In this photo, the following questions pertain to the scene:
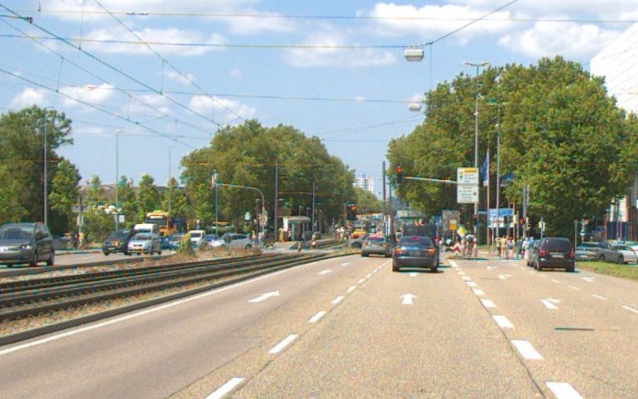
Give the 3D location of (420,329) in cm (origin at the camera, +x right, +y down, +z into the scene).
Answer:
(164, 201, 2126)

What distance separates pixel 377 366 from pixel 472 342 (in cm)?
395

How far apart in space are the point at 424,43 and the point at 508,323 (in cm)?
2372

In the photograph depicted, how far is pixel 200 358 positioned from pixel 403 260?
37.5 m

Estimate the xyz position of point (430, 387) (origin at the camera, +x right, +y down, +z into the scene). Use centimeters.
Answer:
(113, 182, 1329)

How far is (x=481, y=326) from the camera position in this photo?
2234 cm

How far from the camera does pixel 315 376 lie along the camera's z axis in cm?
1414

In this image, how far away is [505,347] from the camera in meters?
18.3

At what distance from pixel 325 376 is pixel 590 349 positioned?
540 cm

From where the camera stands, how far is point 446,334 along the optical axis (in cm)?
2041

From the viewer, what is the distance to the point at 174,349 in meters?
17.3

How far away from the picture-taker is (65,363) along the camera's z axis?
15.4 meters

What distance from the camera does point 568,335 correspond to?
67.4ft

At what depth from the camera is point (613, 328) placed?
73.3 ft

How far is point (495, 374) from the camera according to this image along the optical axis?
48.1ft

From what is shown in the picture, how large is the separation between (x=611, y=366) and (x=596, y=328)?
6.75 metres

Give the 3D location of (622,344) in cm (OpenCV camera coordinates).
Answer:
(443, 203, 1892)
